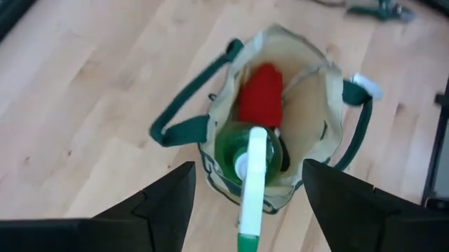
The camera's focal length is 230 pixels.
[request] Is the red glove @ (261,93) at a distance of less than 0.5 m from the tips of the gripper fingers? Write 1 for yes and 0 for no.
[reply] 1
